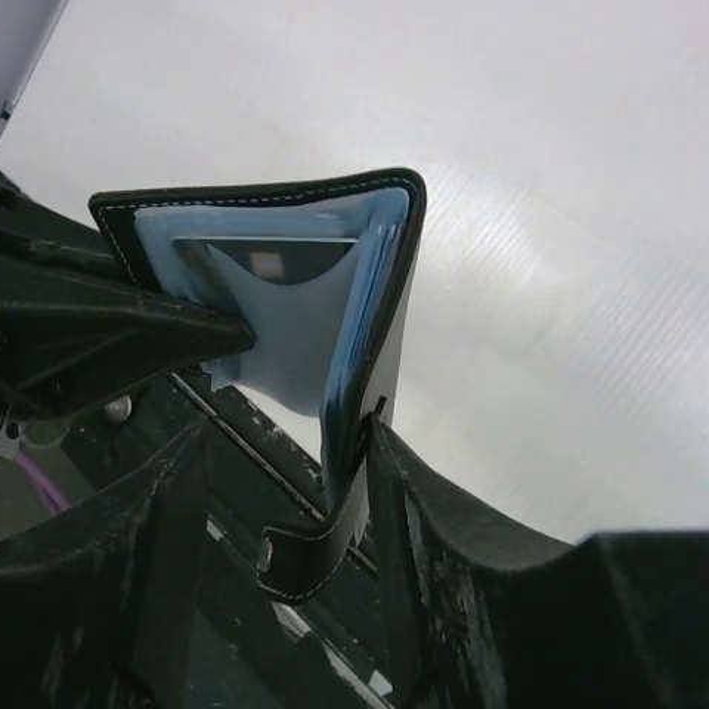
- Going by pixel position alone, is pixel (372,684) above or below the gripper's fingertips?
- Below
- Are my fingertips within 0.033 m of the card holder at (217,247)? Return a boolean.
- False
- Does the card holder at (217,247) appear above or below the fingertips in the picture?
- Above
